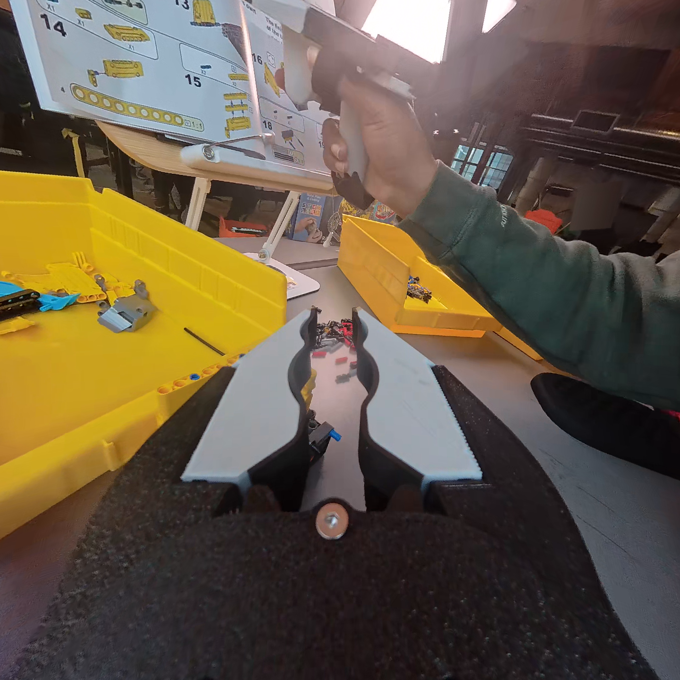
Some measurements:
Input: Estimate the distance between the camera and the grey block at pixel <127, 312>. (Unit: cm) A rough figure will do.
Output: 27cm.
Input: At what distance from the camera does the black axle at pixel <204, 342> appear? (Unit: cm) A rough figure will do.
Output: 29cm.
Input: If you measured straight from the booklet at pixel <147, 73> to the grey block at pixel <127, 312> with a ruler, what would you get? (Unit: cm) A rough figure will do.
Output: 20cm.
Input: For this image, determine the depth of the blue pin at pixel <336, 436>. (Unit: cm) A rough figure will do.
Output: 20cm.
